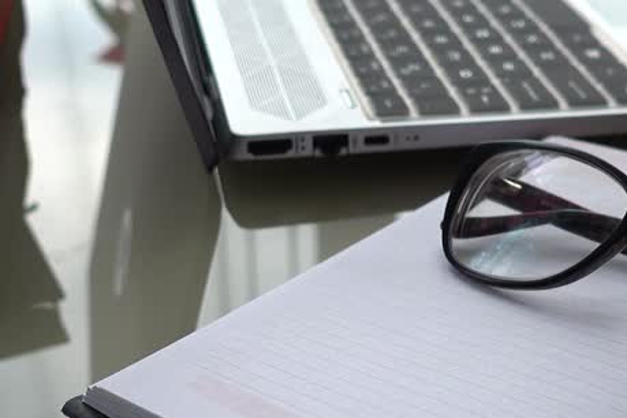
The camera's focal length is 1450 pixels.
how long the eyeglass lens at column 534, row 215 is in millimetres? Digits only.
51
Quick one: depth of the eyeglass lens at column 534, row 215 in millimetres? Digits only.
412
